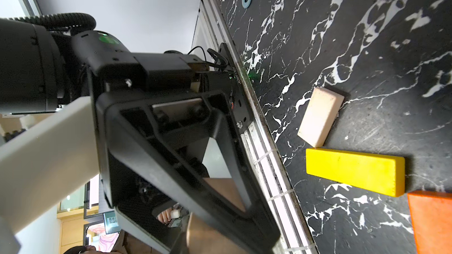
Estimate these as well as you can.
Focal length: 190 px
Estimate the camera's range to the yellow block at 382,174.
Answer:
163 mm
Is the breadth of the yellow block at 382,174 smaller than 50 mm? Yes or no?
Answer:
Yes
